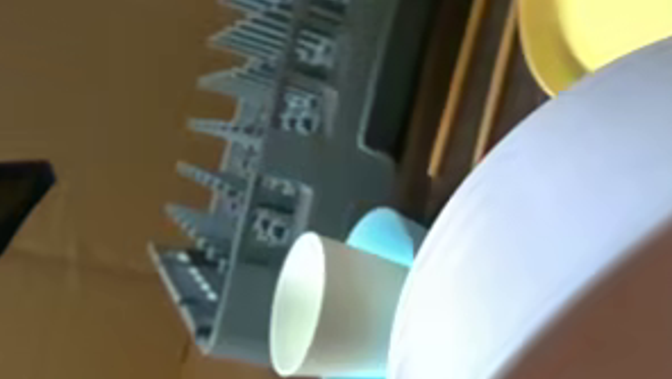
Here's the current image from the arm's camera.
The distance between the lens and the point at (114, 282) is 1045 mm.
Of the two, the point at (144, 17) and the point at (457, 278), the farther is the point at (144, 17).
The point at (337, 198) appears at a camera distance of 519 mm.
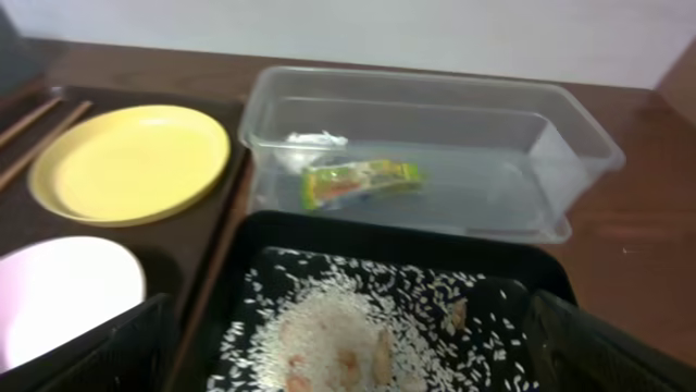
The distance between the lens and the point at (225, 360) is 245 mm.
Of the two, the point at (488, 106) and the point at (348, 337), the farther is the point at (488, 106).
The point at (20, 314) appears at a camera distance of 244 mm.
